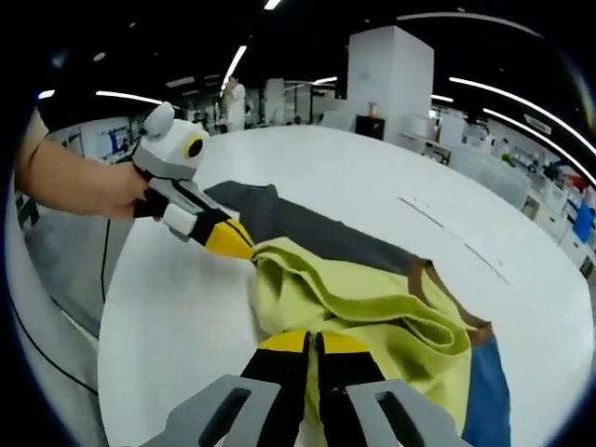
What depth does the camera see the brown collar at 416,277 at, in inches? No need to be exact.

8 in

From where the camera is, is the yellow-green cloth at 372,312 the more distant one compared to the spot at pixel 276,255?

No

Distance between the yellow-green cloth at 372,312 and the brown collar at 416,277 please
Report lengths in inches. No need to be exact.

5 in

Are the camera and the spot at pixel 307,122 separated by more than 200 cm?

Yes

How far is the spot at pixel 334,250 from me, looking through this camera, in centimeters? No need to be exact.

25 cm

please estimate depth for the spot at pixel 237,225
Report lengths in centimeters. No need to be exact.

20 cm

